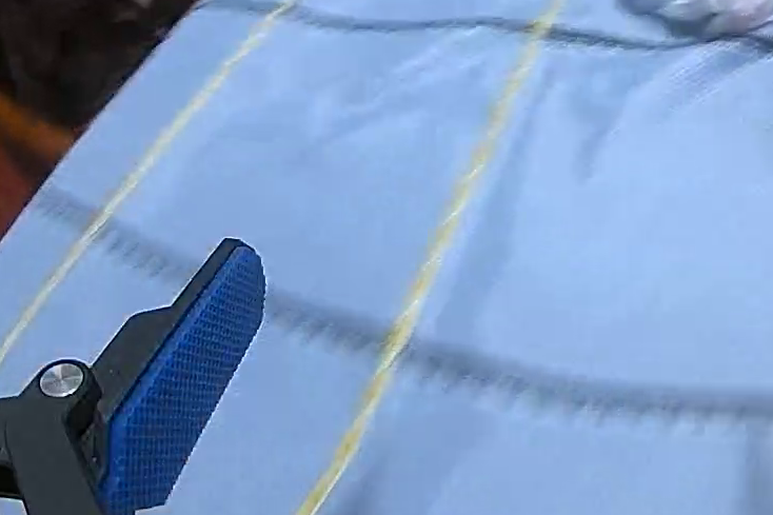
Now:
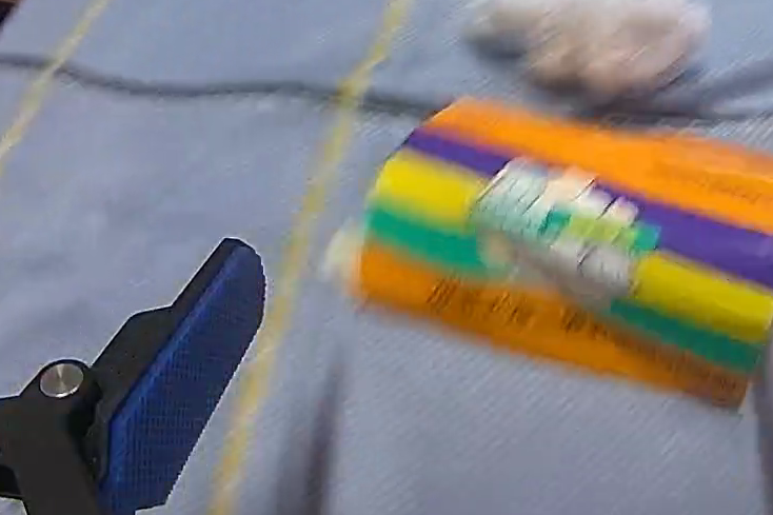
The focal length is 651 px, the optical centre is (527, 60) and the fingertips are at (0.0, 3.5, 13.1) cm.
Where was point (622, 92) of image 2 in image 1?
[729, 24]
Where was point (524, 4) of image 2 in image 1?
out of view
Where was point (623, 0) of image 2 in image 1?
out of view
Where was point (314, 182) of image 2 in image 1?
[511, 78]
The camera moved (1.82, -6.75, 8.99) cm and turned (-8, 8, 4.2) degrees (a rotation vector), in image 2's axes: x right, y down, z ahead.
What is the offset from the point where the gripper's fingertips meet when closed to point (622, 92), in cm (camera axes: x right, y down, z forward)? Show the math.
Same point in image 1: (729, 24)
Lens distortion: small
Corrected for the turn = (729, 24) rotated by (8, -8, -4.2) degrees = (629, -77)
Shift in y = -77 - 92 = -169 px
Pixels from centre = -77 - 60 = -137 px
Depth = (focal length * move down - pixels from centre * move ahead) / shift = (651 * (-6.75) - (-137) * 8.99) / (-169) = (-4394.25 - (-1231.63)) / (-169) = -3162.62 / (-169) = 18.7 cm
Right of the camera = (x - centre x) * depth / focal length = (622 - 527) * 18.7 / 651 = 2.7 cm
Down from the camera = (y - centre y) * depth / focal length = (92 - 60) * 18.7 / 651 = 0.9 cm
Offset = (right, down, depth) - fingertips = (2.7, 0.9, 18.7) - (0.0, 3.5, 13.1) = (2.7, -2.6, 5.6) cm
Between the fingers? no
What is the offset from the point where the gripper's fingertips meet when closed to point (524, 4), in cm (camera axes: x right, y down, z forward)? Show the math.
Same point in image 1: out of view, so can't triangulate
Depth by eye: about 19.0 cm
Right of the camera = (x - centre x) * depth / focal length = (524 - 527) * 19.0 / 651 = -0.1 cm
Down from the camera = (y - centre y) * depth / focal length = (4 - 60) * 19.0 / 651 = -1.6 cm
Offset = (right, down, depth) - fingertips = (-0.1, -1.6, 19.0) - (0.0, 3.5, 13.1) = (-0.1, -5.1, 5.9) cm
Between the fingers? no
